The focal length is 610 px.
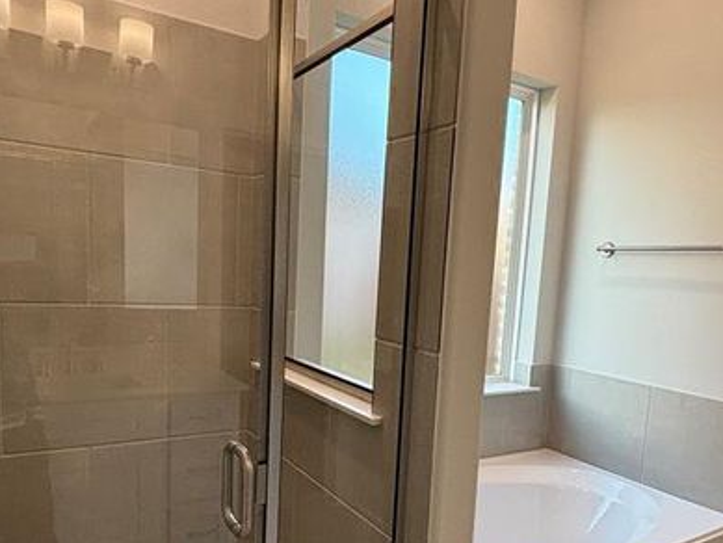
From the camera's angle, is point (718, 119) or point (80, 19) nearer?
point (80, 19)

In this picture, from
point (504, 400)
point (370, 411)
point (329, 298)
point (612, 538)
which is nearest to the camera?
point (370, 411)

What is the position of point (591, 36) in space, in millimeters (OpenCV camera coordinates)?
(1042, -1021, 2781)

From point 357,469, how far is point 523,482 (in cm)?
134

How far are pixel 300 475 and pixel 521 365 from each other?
165 cm

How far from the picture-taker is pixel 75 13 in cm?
181

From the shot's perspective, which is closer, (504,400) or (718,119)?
(718,119)

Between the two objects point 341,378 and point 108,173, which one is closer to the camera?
point 341,378

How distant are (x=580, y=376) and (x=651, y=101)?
3.92ft

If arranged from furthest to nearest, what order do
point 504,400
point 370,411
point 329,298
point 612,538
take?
point 504,400, point 612,538, point 329,298, point 370,411

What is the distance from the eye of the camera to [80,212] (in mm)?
1791

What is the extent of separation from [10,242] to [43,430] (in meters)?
0.51

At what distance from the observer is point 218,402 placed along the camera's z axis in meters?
1.83

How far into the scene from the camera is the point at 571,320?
2.76 meters

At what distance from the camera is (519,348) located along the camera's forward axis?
9.44ft

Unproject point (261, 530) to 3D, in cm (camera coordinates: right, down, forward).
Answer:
(-19, 52, 119)

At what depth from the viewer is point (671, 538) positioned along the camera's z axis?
1.85 metres

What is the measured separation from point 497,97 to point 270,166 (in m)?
0.45

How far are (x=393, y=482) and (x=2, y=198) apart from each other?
4.01 ft

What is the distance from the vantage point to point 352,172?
1.62 m

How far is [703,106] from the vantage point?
7.48 feet

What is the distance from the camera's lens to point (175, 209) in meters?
1.88

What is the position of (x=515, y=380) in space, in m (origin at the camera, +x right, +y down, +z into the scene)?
(0.76, 0.54, 2.88)
